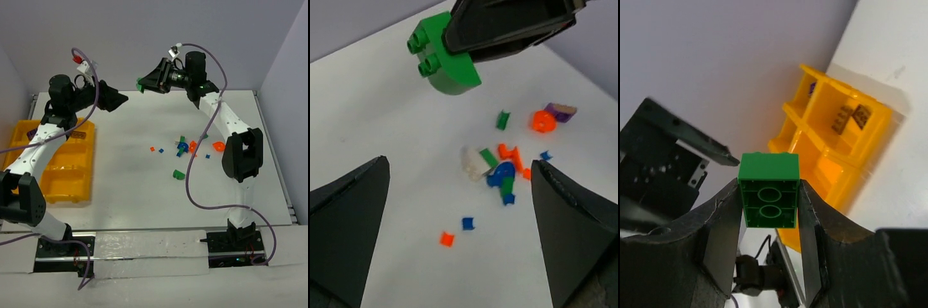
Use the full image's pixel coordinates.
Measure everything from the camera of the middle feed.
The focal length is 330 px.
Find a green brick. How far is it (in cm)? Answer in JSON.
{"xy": [443, 60], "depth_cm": 18.8}
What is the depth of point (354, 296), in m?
0.11
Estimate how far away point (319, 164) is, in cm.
44.9
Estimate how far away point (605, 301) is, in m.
0.07
